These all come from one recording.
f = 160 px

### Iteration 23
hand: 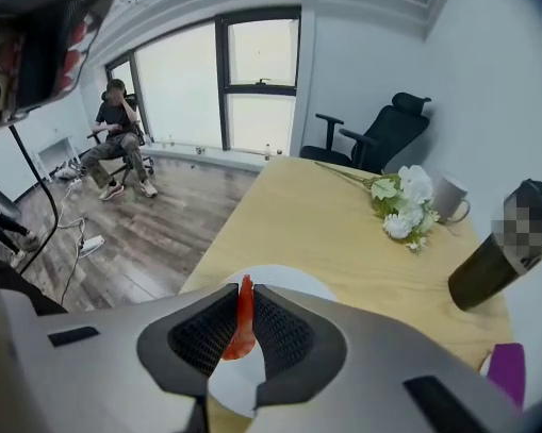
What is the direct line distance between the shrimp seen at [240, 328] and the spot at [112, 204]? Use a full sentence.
Measured in 3D, the distance from the shrimp seen at [240, 328] to the spot at [112, 204] is 2102 mm.
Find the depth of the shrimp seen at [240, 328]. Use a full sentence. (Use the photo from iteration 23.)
The camera is separated from the shrimp seen at [240, 328] by 99 mm.
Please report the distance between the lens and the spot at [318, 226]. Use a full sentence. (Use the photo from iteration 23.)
The spot at [318, 226] appears at a camera distance of 262 mm.

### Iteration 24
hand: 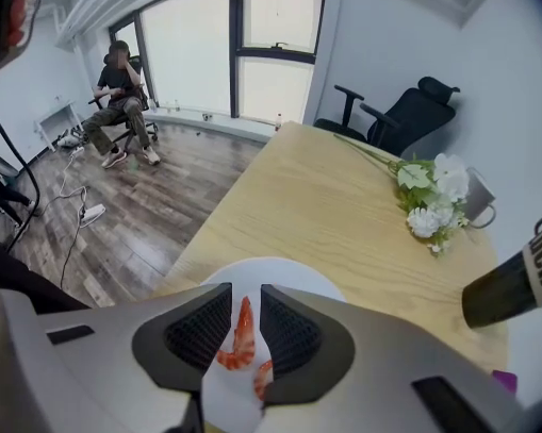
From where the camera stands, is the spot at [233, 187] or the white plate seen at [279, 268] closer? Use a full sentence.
Of the two, the spot at [233, 187] and the white plate seen at [279, 268], the one nearest the camera is the white plate seen at [279, 268].
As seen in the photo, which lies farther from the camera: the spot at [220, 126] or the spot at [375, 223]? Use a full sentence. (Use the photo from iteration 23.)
Seen from the camera, of the spot at [220, 126] and the spot at [375, 223] the further one is the spot at [220, 126].
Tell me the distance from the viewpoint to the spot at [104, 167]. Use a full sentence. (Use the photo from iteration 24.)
From where the picture was taken, the spot at [104, 167] is about 1221 mm away.
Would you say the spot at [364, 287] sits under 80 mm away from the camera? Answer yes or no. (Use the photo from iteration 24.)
no
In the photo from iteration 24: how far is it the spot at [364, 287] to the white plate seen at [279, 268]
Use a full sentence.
The real-world distance between the spot at [364, 287] and the white plate seen at [279, 268] is approximately 96 mm.
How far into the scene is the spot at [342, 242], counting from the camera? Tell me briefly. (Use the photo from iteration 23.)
The spot at [342, 242] sits 240 mm from the camera.
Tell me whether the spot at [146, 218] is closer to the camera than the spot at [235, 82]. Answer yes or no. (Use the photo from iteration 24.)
yes
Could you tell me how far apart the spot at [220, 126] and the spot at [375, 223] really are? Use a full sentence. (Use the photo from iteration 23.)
The real-world distance between the spot at [220, 126] and the spot at [375, 223] is approximately 2194 mm.
